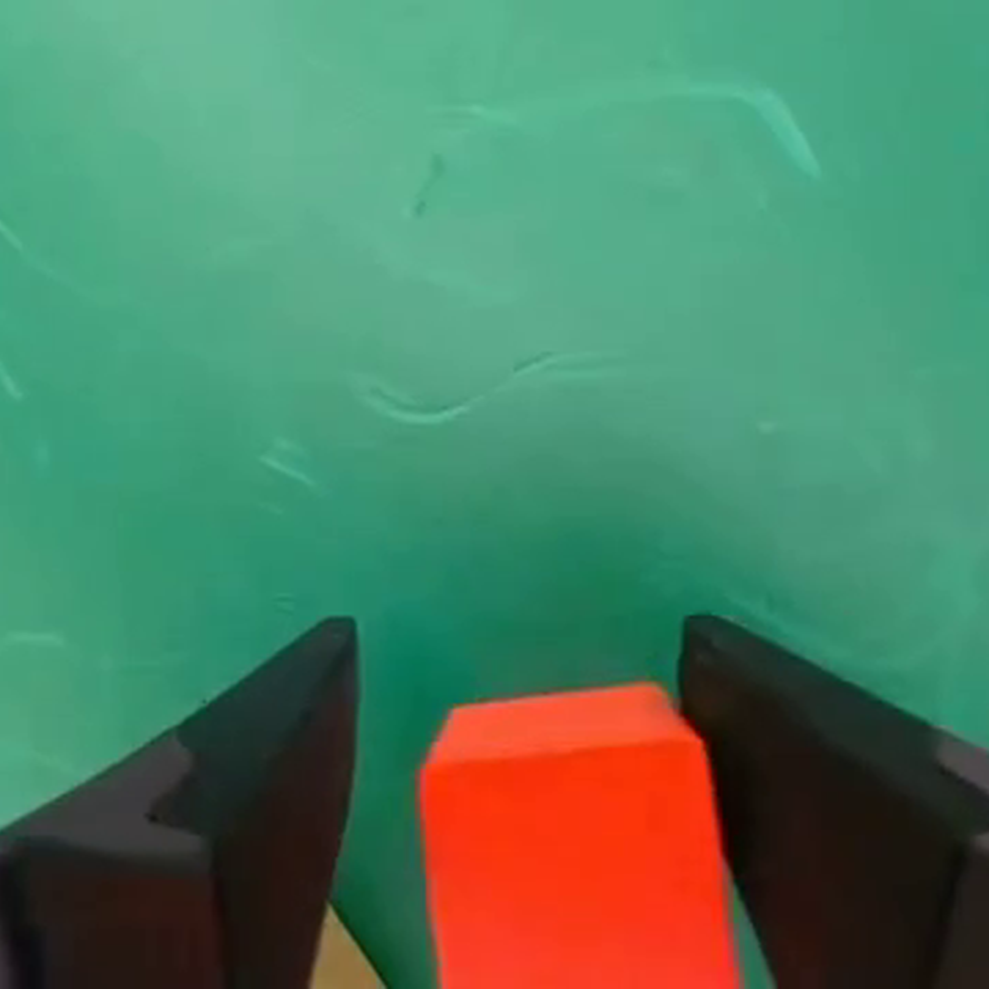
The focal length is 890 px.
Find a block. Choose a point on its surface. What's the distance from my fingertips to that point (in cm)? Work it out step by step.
Where the fingertips would meet: at (516, 648), depth ~ 10.9 cm
Block: at (570, 820), depth ~ 8.0 cm
Ahead = object depth - fingertip depth = 8.0 - 10.9 = -2.9 cm
Right of the fingertips ~ 0.2 cm
Down from the fingertips ~ 1.1 cm
Total distance = sqrt(ahead**2 + right**2 + down**2) = sqrt((-2.9)**2 + 0.2**2 + 1.1**2) = 3.1 cm
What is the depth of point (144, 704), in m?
0.13
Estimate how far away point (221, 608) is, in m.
0.12
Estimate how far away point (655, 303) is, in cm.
11.8
